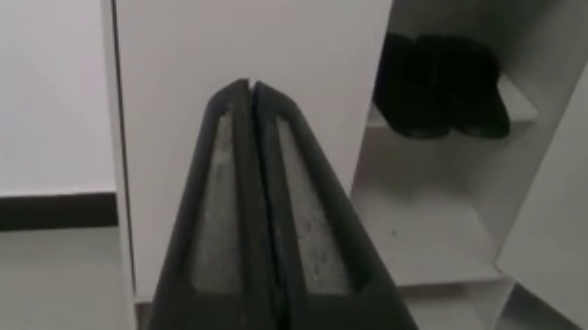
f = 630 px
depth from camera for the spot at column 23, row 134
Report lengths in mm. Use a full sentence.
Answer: The z-distance from the camera to the spot at column 23, row 134 is 908 millimeters.
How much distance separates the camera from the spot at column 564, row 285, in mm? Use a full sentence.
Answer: Measured from the camera, the spot at column 564, row 285 is 848 millimeters away.
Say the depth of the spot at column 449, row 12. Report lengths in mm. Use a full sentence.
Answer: Along the camera's viewing axis, the spot at column 449, row 12 is 940 millimeters out.
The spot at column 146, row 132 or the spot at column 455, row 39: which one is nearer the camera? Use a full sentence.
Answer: Checking the spot at column 146, row 132 against the spot at column 455, row 39, the one with less depth is the spot at column 146, row 132.
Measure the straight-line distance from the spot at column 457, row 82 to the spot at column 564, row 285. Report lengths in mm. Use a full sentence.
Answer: Between the spot at column 457, row 82 and the spot at column 564, row 285, the distance is 285 millimeters.
